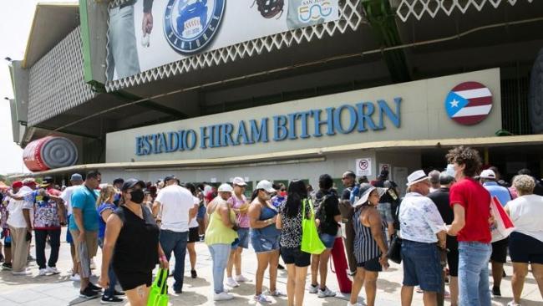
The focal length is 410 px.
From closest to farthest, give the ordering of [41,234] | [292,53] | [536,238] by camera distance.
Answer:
[536,238] < [41,234] < [292,53]

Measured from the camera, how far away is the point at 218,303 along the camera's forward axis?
5973 mm

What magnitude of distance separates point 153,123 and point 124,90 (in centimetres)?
551

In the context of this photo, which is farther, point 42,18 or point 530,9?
point 42,18

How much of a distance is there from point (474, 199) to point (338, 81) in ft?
48.4

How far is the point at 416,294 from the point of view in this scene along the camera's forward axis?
20.2ft

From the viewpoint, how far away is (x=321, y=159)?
13.7 metres

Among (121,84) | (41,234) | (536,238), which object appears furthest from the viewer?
(121,84)

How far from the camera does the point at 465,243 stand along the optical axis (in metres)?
4.16

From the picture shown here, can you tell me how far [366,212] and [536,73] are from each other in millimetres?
9376

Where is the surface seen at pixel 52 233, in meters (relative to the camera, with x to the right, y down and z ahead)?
(-4.20, 1.54, 7.91)

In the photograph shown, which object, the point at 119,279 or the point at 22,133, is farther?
the point at 22,133

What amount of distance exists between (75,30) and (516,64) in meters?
21.6

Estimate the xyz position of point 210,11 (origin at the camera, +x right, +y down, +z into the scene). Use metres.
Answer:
(-2.37, -5.54, 16.17)

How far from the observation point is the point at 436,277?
4344 millimetres

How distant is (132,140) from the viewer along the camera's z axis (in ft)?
68.5

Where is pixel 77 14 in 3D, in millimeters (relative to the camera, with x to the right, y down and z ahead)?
(-10949, -7794, 23297)

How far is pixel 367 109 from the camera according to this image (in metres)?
13.4

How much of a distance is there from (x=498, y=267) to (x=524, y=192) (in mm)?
1237

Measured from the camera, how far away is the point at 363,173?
39.5ft

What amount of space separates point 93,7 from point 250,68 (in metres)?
8.35

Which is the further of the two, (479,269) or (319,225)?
(319,225)

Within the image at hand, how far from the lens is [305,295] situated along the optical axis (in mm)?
6211
